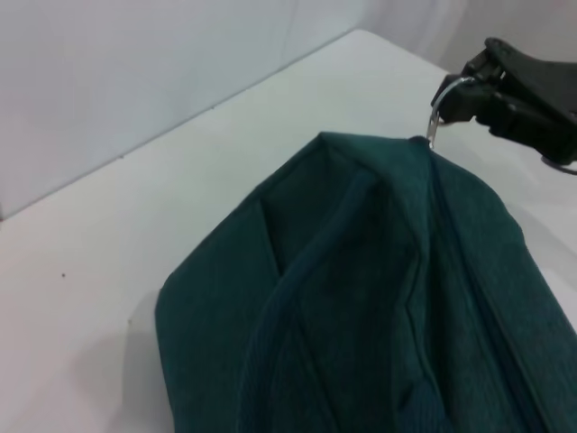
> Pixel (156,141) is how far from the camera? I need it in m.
around 0.518 meters
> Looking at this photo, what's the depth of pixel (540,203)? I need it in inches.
around 24.6 inches
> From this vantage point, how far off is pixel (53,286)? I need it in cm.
around 38.0 centimeters
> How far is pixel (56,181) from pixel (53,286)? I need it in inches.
around 3.8 inches
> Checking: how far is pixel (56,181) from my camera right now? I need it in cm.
around 43.4 centimeters
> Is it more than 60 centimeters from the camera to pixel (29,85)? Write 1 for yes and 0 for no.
0
